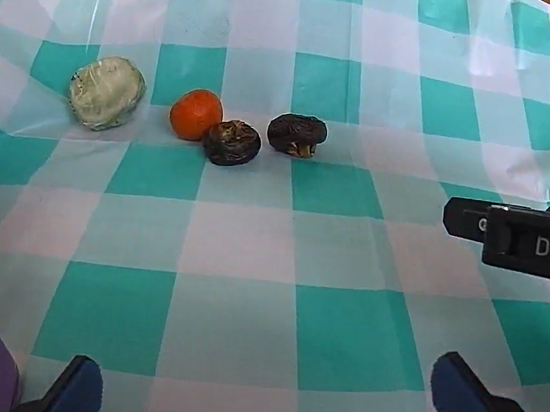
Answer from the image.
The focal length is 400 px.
Not the length, the width: how wide is the dark fruit at <231, 142>? Answer in cm.
=> 3.7
